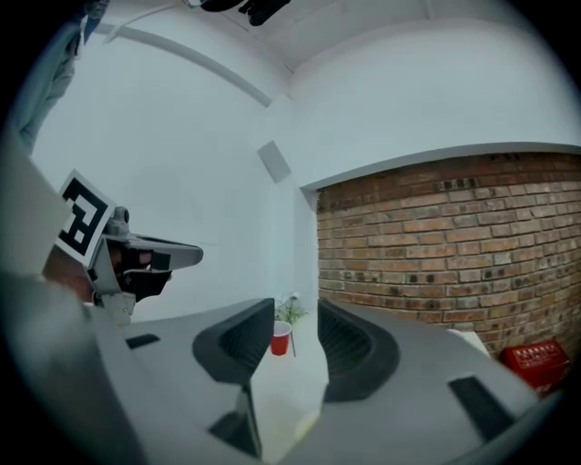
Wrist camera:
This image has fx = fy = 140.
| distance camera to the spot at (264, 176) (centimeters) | 80 |
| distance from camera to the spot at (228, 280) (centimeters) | 56 |
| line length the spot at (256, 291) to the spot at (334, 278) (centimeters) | 43 |
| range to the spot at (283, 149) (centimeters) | 72 |
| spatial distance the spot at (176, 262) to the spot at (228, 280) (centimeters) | 48 |
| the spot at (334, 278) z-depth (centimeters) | 74 |
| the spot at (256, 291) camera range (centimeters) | 66 |
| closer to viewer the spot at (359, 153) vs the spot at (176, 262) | spot at (176, 262) |
